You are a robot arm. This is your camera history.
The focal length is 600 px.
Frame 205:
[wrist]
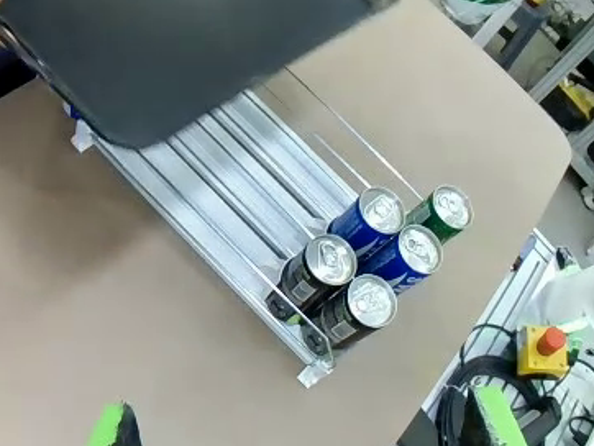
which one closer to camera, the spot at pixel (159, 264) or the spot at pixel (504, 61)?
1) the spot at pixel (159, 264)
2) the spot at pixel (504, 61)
1
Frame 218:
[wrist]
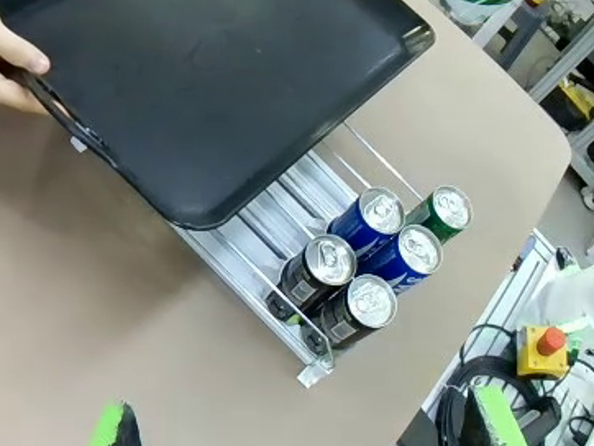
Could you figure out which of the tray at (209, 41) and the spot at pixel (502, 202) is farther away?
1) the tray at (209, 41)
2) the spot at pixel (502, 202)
2
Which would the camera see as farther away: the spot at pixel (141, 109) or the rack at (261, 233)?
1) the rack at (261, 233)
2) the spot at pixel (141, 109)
1
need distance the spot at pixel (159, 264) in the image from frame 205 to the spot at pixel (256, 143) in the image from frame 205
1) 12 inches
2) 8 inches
2
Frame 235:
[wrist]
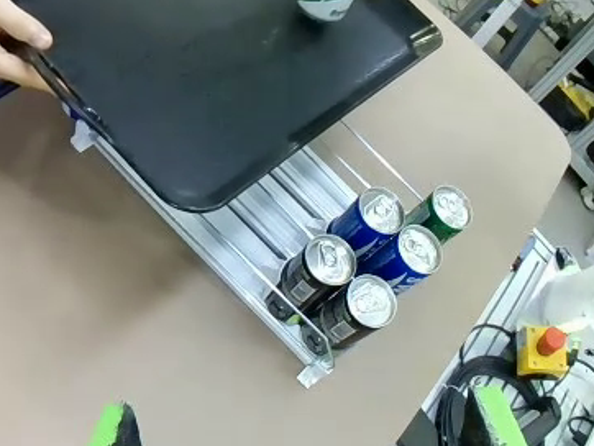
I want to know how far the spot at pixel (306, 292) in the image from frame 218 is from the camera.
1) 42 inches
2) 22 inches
2
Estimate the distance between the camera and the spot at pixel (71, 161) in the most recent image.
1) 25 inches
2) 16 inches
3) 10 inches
1
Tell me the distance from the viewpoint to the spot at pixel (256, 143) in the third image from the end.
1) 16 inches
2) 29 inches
2
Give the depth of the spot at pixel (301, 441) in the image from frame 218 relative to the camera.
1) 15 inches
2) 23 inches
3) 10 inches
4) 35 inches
2
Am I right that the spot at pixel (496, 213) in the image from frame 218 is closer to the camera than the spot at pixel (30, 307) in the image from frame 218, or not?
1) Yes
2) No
2
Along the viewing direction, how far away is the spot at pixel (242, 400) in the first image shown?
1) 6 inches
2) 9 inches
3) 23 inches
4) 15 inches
3
